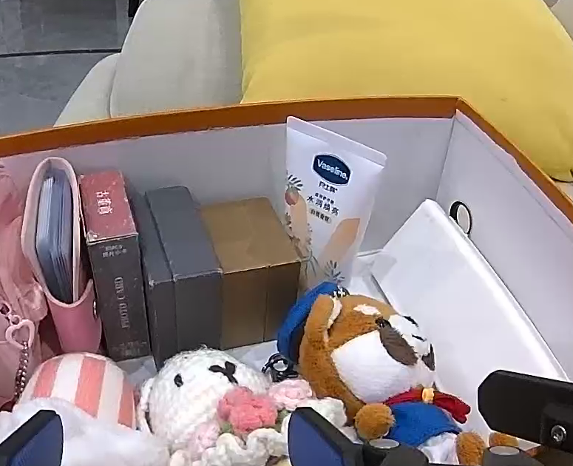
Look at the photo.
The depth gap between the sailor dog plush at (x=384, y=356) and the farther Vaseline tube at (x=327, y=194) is 5.0 cm.
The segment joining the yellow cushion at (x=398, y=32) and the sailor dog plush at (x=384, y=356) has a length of 39.1 cm.
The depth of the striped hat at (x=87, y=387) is 19.3 cm.
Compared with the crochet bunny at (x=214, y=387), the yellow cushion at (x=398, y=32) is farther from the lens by 31.0 cm.
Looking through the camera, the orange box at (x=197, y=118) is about 27.4 cm away.
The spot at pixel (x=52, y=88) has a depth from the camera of 165.1 cm.
